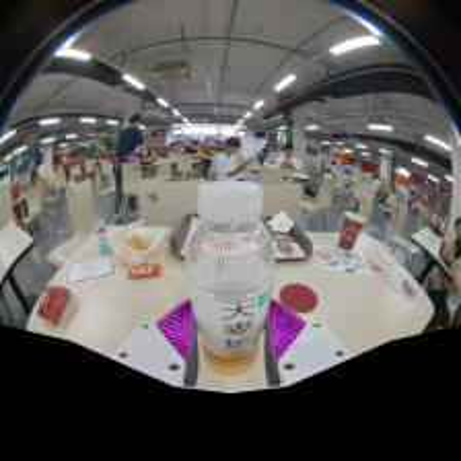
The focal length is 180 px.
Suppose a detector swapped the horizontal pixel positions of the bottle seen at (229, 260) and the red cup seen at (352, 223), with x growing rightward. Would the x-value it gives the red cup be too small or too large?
too small
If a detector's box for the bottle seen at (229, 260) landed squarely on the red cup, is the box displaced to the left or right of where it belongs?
right
